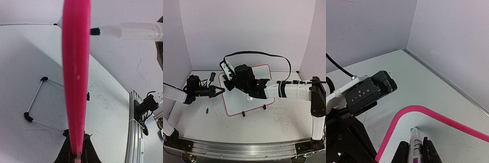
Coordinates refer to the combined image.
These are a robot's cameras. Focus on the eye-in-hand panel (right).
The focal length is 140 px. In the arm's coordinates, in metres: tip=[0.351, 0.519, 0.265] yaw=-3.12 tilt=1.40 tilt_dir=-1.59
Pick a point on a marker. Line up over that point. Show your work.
Marker: pixel (415, 153)
Going straight down, the gripper lands at: (418, 146)
Error right in the image ≈ -0.006 m
Error up in the image ≈ -0.011 m
Image right, in the arm's axes = (cos(yaw), sin(yaw)) = (cos(-3.12), sin(-3.12)) = (-1.000, -0.022)
Image up, in the arm's axes = (-sin(yaw), cos(yaw)) = (0.022, -1.000)
Move = error right × image right + error up × image up = -0.006 × (-1.000, -0.022) + (-0.011) × (0.022, -1.000) = (0.006, 0.011) m
New position = tip + move = (0.351, 0.519) + (0.006, 0.011) = (0.357, 0.530) m
Distance to move = √(0.006² + 0.011²) = 0.013 m
Lined up before moving (within 0.02 m)? 0.013 < 0.02, so yes
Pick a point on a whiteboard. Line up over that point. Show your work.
Whiteboard: pixel (459, 149)
Going straight down, the gripper lands at: (418, 146)
Error right in the image ≈ 0.050 m
Error up in the image ≈ 0.012 m, ignoring height (the point only appears below the landing spot because of the viewpoint)
Image right, in the arm's axes = (cos(yaw), sin(yaw)) = (cos(-3.12), sin(-3.12)) = (-1.000, -0.022)
Image up, in the arm's axes = (-sin(yaw), cos(yaw)) = (0.022, -1.000)
Move = error right × image right + error up × image up = 0.050 × (-1.000, -0.022) + 0.012 × (0.022, -1.000) = (-0.050, -0.013) m
New position = tip + move = (0.351, 0.519) + (-0.050, -0.013) = (0.301, 0.506) m
Distance to move = √((-0.050)² + (-0.013)²) = 0.052 m
Lined up before moving (within 0.02 m)? 0.052 ≥ 0.02, so no
